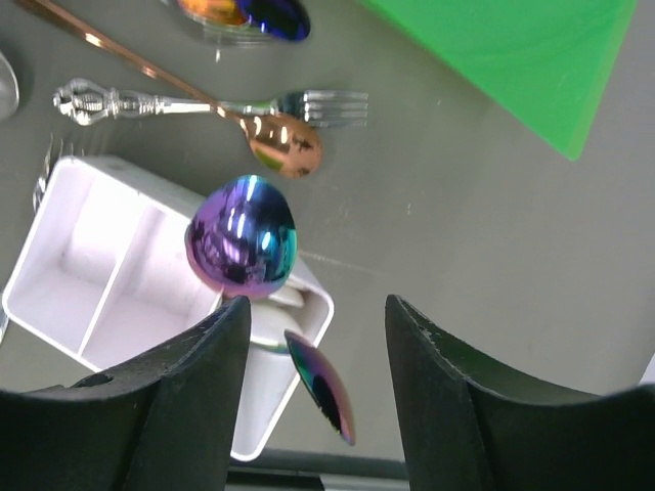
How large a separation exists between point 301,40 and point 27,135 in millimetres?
192

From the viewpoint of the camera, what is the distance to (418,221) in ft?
1.104

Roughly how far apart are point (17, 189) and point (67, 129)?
5.2cm

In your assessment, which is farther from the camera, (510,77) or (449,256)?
(449,256)

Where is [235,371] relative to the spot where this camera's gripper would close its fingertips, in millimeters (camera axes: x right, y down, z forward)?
(-24, 18, -26)

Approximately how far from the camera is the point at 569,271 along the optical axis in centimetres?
38.7

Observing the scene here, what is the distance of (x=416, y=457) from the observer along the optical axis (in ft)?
0.334

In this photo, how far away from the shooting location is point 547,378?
41.8 centimetres

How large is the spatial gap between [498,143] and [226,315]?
11.78 inches

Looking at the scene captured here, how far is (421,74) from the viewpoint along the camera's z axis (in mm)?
306

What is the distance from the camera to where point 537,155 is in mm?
347

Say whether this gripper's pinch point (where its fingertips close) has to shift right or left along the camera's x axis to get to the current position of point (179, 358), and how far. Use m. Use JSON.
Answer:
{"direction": "left", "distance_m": 0.028}

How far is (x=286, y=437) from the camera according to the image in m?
0.361

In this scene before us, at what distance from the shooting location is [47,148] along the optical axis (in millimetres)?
260

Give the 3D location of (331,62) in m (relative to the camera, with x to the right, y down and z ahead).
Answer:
(0.003, -0.135, 0.289)

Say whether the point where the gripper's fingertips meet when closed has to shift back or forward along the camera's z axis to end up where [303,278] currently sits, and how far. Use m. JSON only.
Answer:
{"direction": "forward", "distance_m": 0.045}

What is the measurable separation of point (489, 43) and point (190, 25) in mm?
188

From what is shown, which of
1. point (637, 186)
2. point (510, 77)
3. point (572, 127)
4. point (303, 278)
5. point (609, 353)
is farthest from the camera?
point (609, 353)

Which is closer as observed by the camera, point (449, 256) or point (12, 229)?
point (12, 229)

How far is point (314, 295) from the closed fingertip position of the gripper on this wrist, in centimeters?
4.6

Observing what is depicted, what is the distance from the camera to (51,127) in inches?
10.15

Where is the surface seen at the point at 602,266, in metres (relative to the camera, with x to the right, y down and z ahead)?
(0.274, 0.017, 0.395)

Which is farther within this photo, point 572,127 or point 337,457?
point 337,457

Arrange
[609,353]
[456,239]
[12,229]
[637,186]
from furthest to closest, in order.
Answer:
[609,353] > [637,186] > [456,239] > [12,229]

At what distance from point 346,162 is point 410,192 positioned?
2.39 inches

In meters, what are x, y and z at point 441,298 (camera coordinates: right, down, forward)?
(0.103, 0.044, 0.361)

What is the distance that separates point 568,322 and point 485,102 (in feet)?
0.788
